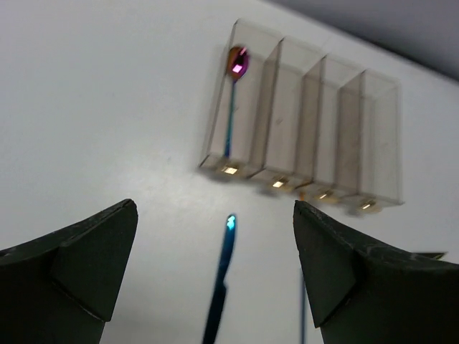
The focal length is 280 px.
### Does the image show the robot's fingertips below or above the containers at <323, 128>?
below

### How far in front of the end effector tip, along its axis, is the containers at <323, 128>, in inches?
approximately 11.9 inches

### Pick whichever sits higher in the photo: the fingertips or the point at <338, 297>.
the fingertips

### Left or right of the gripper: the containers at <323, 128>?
right

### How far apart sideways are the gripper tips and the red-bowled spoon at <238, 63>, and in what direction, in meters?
0.026 meters right

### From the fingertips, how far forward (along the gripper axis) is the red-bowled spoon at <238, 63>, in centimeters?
approximately 34.7 centimeters

